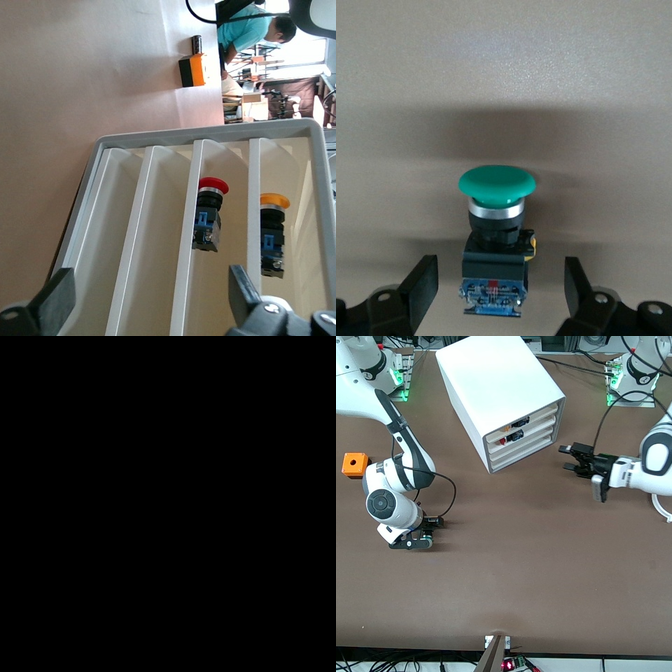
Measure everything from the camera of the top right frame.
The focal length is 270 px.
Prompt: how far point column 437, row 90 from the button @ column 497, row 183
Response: about 6.0 cm

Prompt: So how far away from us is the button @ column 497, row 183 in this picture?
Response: about 13.1 cm

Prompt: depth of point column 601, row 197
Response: about 15.1 cm

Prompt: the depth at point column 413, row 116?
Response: about 15.1 cm

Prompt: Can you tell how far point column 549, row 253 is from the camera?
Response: about 16.1 cm

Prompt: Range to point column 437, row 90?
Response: about 14.7 cm

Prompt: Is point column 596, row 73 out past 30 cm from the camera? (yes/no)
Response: no

